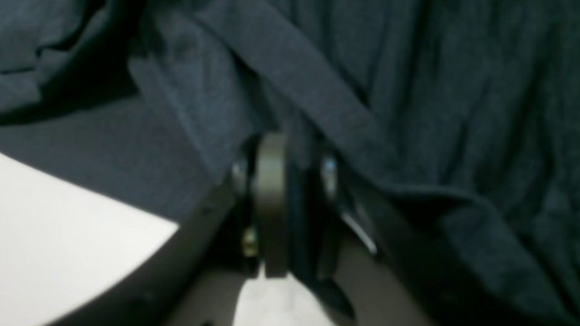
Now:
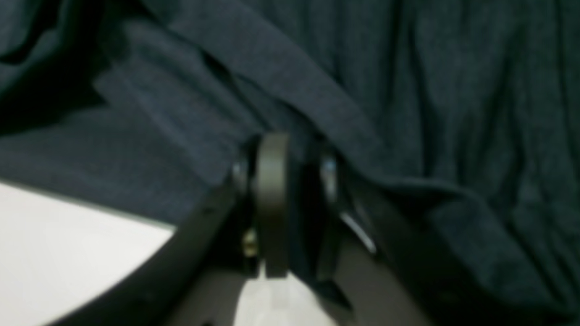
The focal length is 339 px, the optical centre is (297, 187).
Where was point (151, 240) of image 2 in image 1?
hidden
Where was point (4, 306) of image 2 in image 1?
out of view
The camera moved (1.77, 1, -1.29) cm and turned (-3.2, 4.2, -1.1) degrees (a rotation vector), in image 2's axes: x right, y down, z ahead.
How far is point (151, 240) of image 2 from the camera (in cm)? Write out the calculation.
Same point in image 1: hidden, so can't triangulate
Estimated depth ≈ 13.6 cm
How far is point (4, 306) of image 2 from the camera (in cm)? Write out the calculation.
Same point in image 1: out of view, so can't triangulate
Estimated depth ≈ 16.8 cm
